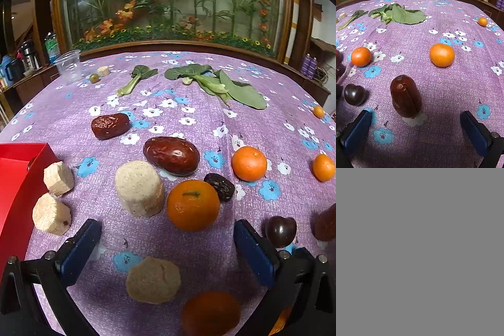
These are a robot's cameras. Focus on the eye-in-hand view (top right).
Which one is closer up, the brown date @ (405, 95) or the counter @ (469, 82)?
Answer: The brown date
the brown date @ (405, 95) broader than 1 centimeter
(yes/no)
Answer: Yes
